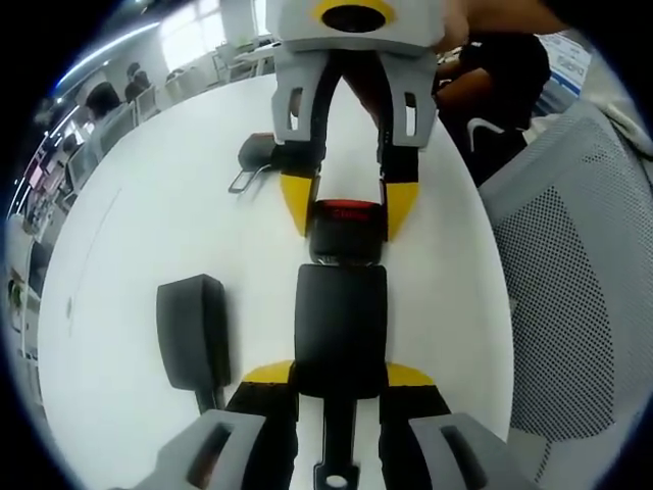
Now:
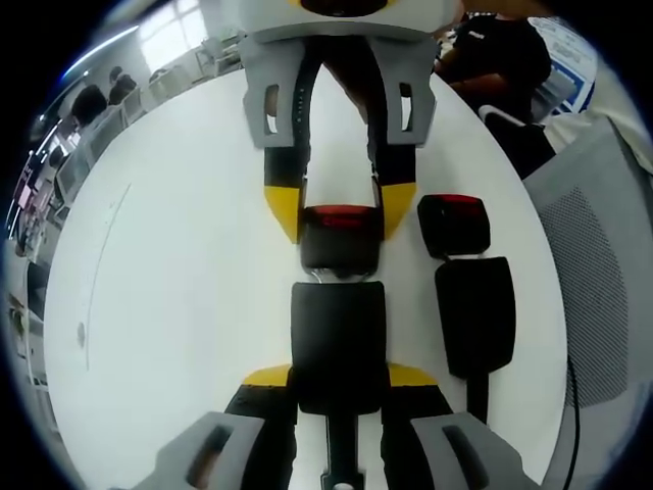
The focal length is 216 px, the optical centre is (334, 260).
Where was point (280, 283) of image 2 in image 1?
[185, 273]
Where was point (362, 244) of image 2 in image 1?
moved
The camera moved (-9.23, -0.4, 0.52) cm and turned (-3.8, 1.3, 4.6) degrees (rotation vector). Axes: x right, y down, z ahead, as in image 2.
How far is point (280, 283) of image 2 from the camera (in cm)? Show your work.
Match in image 1: (185, 273)
Lens distortion: too large to triangulate
Estimated depth ≈ 14.5 cm
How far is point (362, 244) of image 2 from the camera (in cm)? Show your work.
Match in image 1: it moved, so can't triangulate
Estimated depth ≈ 13.0 cm
